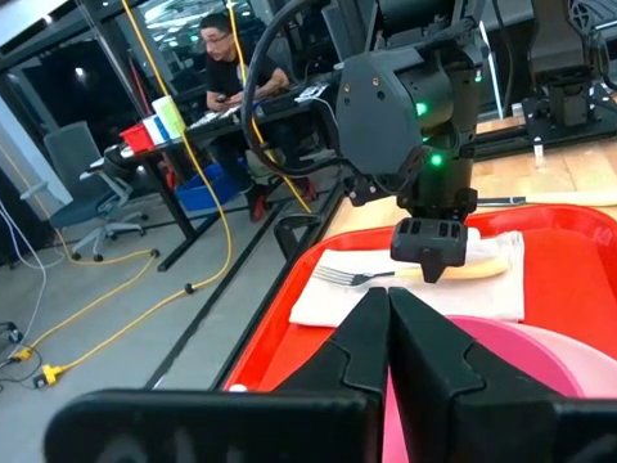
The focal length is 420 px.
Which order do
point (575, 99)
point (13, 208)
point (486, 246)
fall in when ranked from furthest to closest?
point (13, 208) → point (575, 99) → point (486, 246)

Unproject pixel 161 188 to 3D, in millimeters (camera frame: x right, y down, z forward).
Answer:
(-1092, -321, 3175)

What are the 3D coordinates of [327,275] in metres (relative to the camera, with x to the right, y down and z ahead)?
(0.023, 0.054, 0.506)

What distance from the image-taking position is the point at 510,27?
32.71 inches

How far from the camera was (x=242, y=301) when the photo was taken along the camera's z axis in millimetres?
2286

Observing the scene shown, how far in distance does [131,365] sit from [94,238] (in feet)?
6.952

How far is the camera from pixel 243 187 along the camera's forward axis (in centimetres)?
342.1

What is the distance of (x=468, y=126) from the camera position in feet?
1.070

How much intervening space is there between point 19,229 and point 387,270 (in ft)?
16.313

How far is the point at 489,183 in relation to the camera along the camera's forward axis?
58.6 cm

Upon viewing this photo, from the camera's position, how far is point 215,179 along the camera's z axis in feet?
11.621

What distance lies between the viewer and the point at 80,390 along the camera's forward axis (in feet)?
7.068

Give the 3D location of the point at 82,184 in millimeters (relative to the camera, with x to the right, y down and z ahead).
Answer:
(-1967, -410, 3750)

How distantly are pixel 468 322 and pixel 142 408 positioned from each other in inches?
10.47

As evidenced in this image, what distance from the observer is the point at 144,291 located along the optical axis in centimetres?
285.2

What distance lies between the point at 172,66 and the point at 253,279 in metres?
2.530

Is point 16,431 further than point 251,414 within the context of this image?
Yes

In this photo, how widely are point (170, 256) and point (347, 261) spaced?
9.203ft

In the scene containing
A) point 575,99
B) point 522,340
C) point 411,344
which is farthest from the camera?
point 575,99

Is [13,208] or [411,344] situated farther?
[13,208]

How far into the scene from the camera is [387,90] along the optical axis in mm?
270

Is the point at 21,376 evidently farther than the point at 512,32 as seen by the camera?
Yes

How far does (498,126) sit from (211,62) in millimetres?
2320
